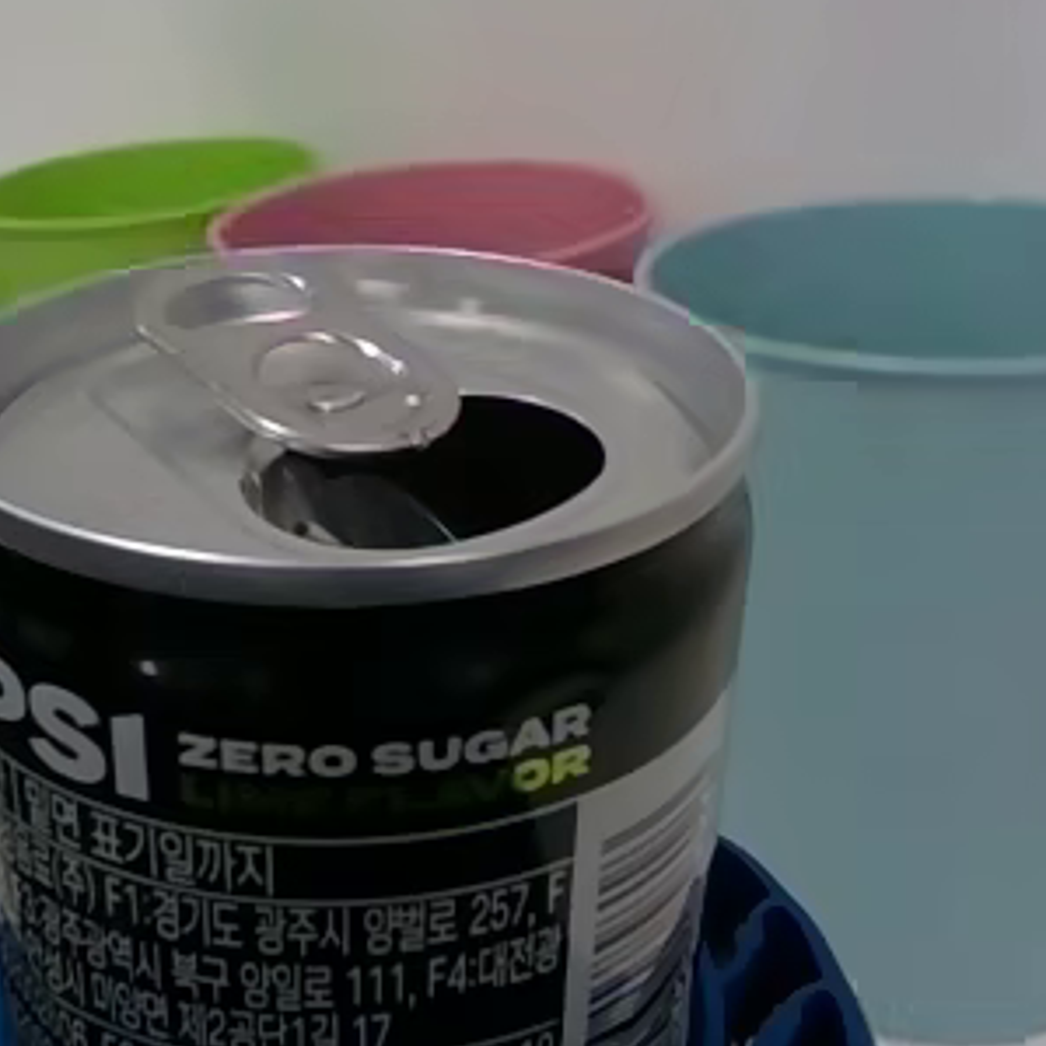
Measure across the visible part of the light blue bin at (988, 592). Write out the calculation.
True size ~ 26.4 cm
Opposite edges: (920, 201), (920, 1040)
Size in pixels = 1040 - 201 = 839 px
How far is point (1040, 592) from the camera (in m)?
0.354
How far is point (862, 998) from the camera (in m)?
0.415
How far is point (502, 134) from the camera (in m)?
0.589
